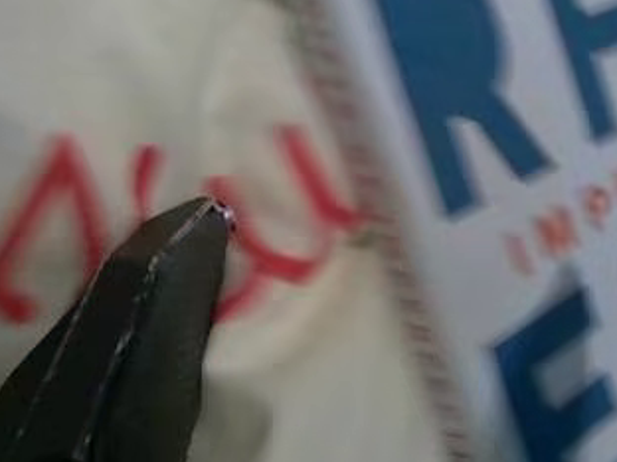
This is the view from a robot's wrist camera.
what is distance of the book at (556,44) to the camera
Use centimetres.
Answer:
About 13.0 centimetres
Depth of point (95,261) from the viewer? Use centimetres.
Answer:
About 9.9 centimetres
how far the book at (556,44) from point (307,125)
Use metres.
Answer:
About 0.045 metres
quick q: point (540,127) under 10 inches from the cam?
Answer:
Yes
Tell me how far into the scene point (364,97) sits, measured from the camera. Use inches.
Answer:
About 4.5 inches
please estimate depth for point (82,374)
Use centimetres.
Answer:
About 7.5 centimetres
